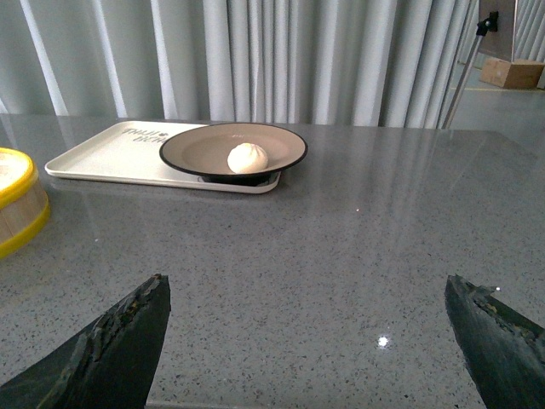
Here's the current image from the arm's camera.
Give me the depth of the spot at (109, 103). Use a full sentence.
In this image, the depth of the spot at (109, 103) is roughly 82.8 centimetres.
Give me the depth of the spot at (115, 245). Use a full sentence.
In this image, the depth of the spot at (115, 245) is roughly 38.1 centimetres.
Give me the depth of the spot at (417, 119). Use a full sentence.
In this image, the depth of the spot at (417, 119) is roughly 77.7 centimetres.
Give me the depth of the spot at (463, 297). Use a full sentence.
In this image, the depth of the spot at (463, 297) is roughly 9.2 centimetres.
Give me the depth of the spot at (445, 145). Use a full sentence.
In this image, the depth of the spot at (445, 145) is roughly 68.5 centimetres.
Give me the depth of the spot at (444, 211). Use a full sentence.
In this image, the depth of the spot at (444, 211) is roughly 46.0 centimetres.
